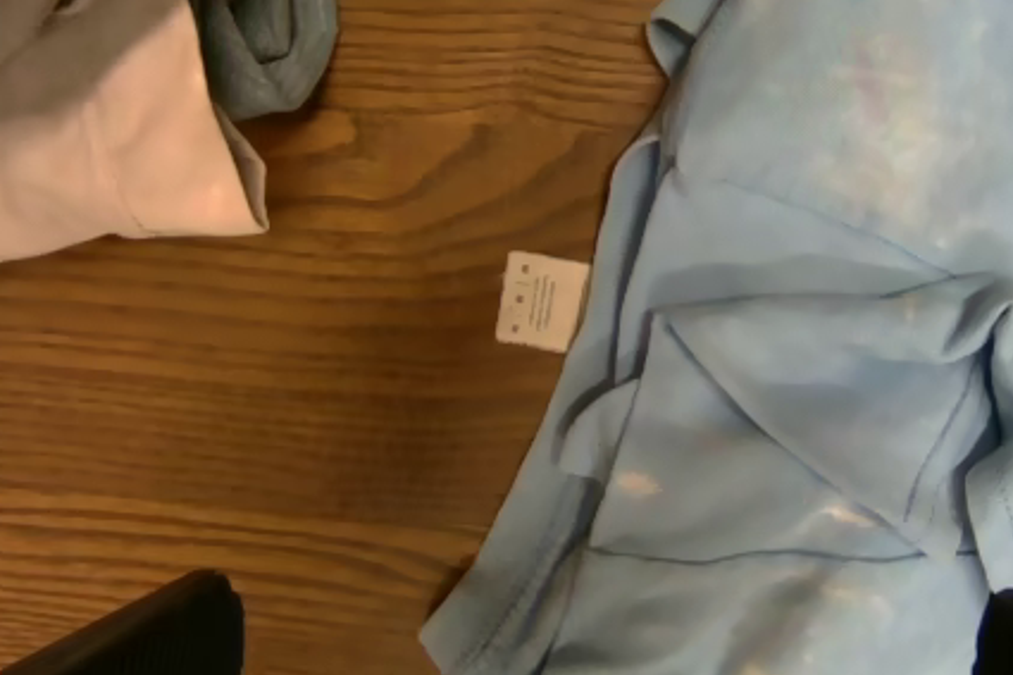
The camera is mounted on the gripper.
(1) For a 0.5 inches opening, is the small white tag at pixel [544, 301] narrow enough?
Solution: No.
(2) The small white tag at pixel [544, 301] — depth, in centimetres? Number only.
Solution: 22.6
